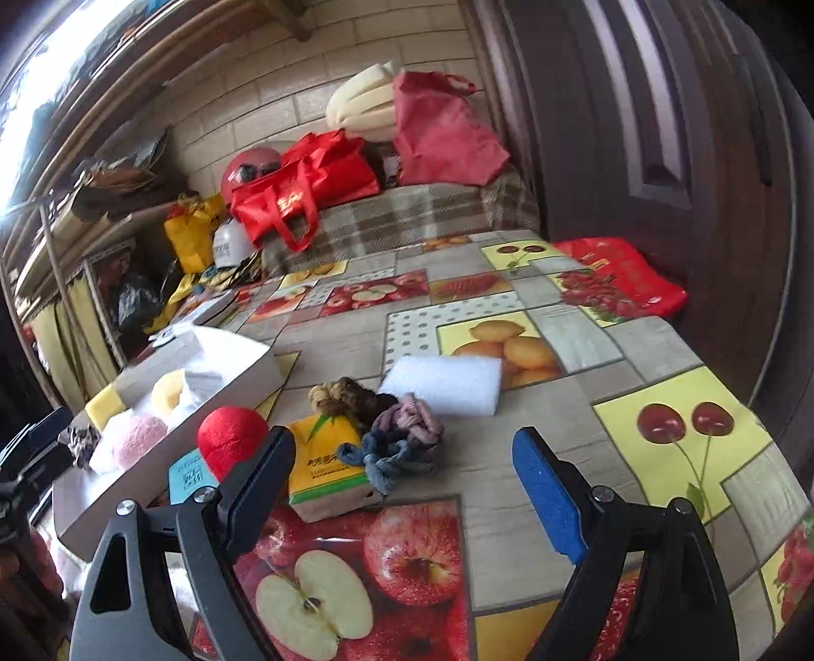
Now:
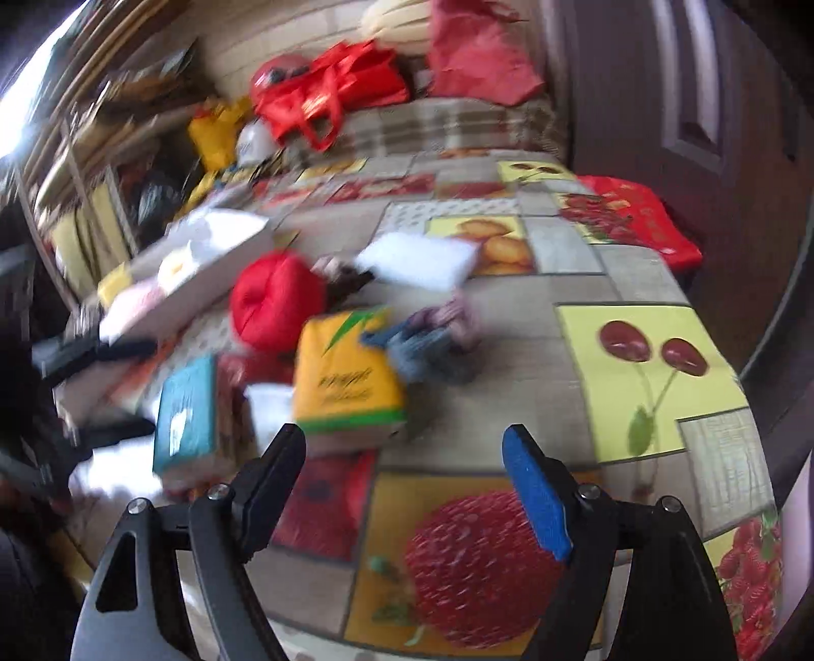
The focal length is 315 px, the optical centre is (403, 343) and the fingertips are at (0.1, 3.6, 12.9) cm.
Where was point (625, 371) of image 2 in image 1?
[669, 454]
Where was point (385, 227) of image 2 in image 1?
[393, 342]
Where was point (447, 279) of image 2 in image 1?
[485, 405]
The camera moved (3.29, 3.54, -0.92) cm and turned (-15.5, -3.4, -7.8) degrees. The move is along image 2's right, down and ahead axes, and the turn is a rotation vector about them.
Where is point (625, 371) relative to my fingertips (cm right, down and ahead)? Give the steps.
Same point in image 1: (669, 454)
Lens distortion: too large to triangulate
Depth by eye: about 14.2 cm
Right of the camera: about 12.2 cm
Down from the camera: about 1.5 cm
From the fingertips = (right, down, depth) - fingertips = (12.2, 1.5, 14.2) - (0.1, 3.6, 12.9) = (12.1, -2.1, 1.3) cm
Is that point where the fingertips would close? no
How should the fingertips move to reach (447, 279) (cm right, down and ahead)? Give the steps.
Same point in image 1: (485, 405)
Lens distortion: small
Corrected for the turn = (485, 405) rotated by (15.5, 3.4, 7.8) degrees = (500, 331)
Disparity in x = 500 - 447 = 53 px
Pixels from centre = 500 - 403 = 97 px
Depth = (focal length * move right - pixels from centre * move ahead) / disparity = (315 * 3.29 - 97 * (-0.92)) / 53 = (1036.35 - (-89.24)) / 53 = 1125.59 / 53 = 21.2 cm
Right of the camera = (x - centre x) * depth / focal length = (447 - 403) * 21.2 / 315 = 3.0 cm
Down from the camera = (y - centre y) * depth / focal length = (279 - 343) * 21.2 / 315 = -4.3 cm
From the fingertips = (right, down, depth) - fingertips = (3.0, -4.3, 21.2) - (0.1, 3.6, 12.9) = (2.9, -7.9, 8.3) cm
Is that point where the fingertips would close? no
